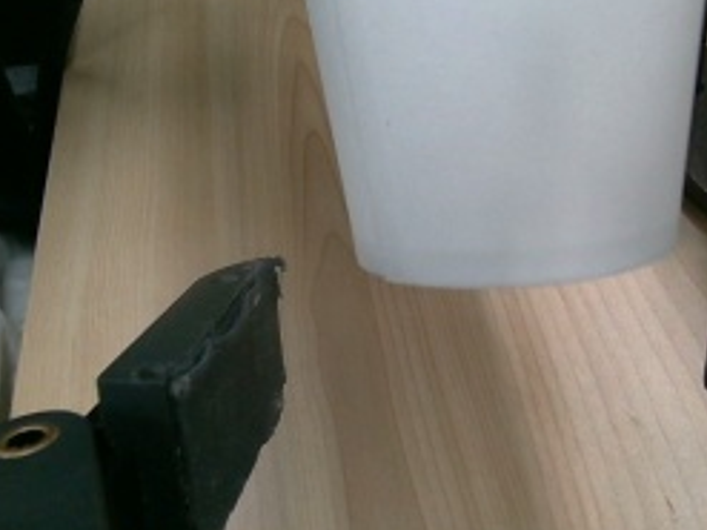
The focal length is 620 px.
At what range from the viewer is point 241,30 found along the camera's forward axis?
33.9 cm

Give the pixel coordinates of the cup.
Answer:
[505, 93]

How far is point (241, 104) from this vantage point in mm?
306

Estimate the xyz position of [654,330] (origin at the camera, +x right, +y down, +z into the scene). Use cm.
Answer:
(9.9, 2.2, 19.2)

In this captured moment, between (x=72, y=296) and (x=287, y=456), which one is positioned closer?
(x=287, y=456)

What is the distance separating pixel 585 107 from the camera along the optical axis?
7.7cm

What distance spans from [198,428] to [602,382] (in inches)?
6.00

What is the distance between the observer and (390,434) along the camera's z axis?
199 millimetres

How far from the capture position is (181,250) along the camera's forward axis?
10.44 inches

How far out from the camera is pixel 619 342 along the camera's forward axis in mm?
194

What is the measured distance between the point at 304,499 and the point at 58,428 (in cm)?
13.8

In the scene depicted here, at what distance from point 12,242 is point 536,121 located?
32.0 centimetres

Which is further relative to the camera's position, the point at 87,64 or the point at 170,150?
the point at 87,64

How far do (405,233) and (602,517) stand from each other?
0.414ft

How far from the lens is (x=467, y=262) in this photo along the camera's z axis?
0.087m

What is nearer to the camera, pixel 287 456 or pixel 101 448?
pixel 101 448

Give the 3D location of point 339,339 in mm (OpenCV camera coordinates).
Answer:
(-4, 26, 223)

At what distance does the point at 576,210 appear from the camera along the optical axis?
8.1cm
